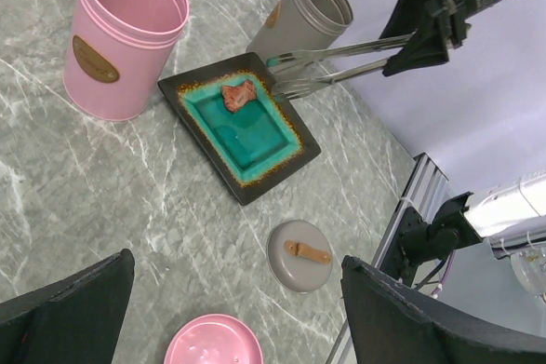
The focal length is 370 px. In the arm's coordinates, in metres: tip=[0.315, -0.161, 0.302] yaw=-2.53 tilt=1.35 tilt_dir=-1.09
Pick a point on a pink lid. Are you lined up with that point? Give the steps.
Pink lid: pixel (213, 357)
Going straight down, the gripper lands at: (108, 336)
Error right in the picture ≈ 0.118 m
Error up in the picture ≈ -0.015 m
Picture right, in the arm's axes = (cos(yaw), sin(yaw)) = (cos(-2.53), sin(-2.53)) = (-0.819, -0.574)
Picture up, in the arm's axes = (-sin(yaw), cos(yaw)) = (0.574, -0.819)
Move = error right * picture right + error up * picture up = 0.118 * (-0.819, -0.574) + (-0.015) * (0.574, -0.819) = (-0.105, -0.055) m
New position = tip + move = (0.315, -0.161) + (-0.105, -0.055) = (0.210, -0.216) m
Length of the move = sqrt((-0.105)^2 + (-0.055)^2) = 0.119 m
Lined up (within 0.02 m)? 0.119 >= 0.02, so no
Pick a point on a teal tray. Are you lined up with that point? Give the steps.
Teal tray: pixel (259, 144)
Going straight down, the gripper lands at: (108, 336)
Error right in the picture ≈ 0.173 m
Error up in the picture ≈ 0.297 m
Picture right, in the arm's axes = (cos(yaw), sin(yaw)) = (cos(-2.53), sin(-2.53)) = (-0.819, -0.574)
Picture up, in the arm's axes = (-sin(yaw), cos(yaw)) = (0.574, -0.819)
Move = error right * picture right + error up * picture up = 0.173 * (-0.819, -0.574) + 0.297 * (0.574, -0.819) = (0.029, -0.343) m
New position = tip + move = (0.315, -0.161) + (0.029, -0.343) = (0.344, -0.504) m
Length of the move = sqrt(0.029^2 + (-0.343)^2) = 0.344 m
Lined up (within 0.02 m)? 0.344 >= 0.02, so no
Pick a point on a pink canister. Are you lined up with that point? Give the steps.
Pink canister: pixel (125, 35)
Going straight down, the gripper lands at: (108, 336)
Error right in the picture ≈ -0.055 m, after correcting for the viewing angle (in raw pixels, the point is right of the landing spot)
Error up in the picture ≈ 0.251 m
Picture right, in the arm's axes = (cos(yaw), sin(yaw)) = (cos(-2.53), sin(-2.53)) = (-0.819, -0.574)
Picture up, in the arm's axes = (-sin(yaw), cos(yaw)) = (0.574, -0.819)
Move = error right * picture right + error up * picture up = -0.055 * (-0.819, -0.574) + 0.251 * (0.574, -0.819) = (0.189, -0.174) m
New position = tip + move = (0.315, -0.161) + (0.189, -0.174) = (0.504, -0.335) m
Length of the move = sqrt(0.189^2 + (-0.174)^2) = 0.257 m
Lined up (within 0.02 m)? 0.257 >= 0.02, so no
